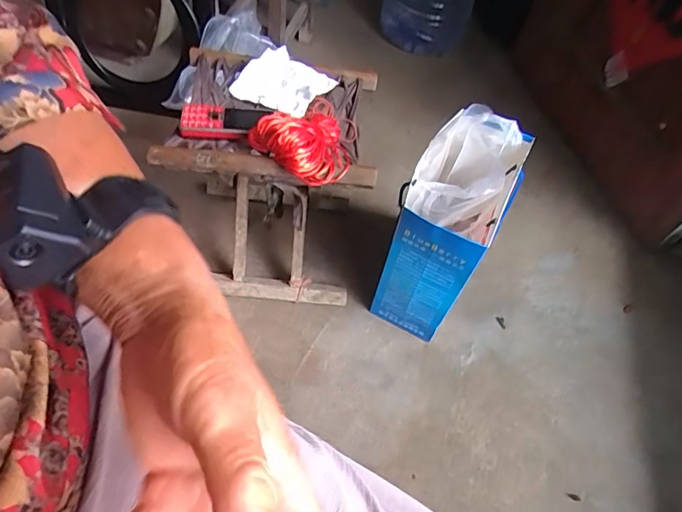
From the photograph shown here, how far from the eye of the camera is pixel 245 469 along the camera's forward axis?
150mm

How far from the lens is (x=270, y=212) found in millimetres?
818

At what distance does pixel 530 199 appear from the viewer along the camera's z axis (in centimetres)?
103.1

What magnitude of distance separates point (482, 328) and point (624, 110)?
614 mm

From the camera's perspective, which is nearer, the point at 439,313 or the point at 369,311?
the point at 439,313

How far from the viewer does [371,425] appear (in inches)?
27.92

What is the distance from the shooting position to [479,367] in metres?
0.789

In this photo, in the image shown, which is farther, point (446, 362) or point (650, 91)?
point (650, 91)

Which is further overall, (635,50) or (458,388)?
(635,50)

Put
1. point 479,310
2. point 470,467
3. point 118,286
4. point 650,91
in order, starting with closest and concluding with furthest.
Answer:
point 118,286, point 470,467, point 479,310, point 650,91

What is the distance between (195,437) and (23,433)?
0.114m

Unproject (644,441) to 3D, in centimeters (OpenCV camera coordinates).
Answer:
(47.9, 29.3, 73.6)

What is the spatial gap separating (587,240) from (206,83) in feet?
2.636

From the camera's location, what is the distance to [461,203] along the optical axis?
618 mm

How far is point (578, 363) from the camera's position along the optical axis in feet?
2.645

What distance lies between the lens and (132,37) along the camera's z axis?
1091mm

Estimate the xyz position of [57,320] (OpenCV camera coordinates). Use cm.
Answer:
(-17.2, 3.9, 28.3)

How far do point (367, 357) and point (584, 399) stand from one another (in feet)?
1.195

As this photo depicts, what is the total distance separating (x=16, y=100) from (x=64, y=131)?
0.094 ft

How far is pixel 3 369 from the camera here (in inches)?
8.74

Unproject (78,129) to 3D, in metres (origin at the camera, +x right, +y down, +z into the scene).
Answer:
(-0.145, -0.070, 0.257)

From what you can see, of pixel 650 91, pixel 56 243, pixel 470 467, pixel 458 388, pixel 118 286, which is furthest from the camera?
pixel 650 91

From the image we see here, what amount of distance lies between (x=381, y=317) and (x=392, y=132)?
569 millimetres
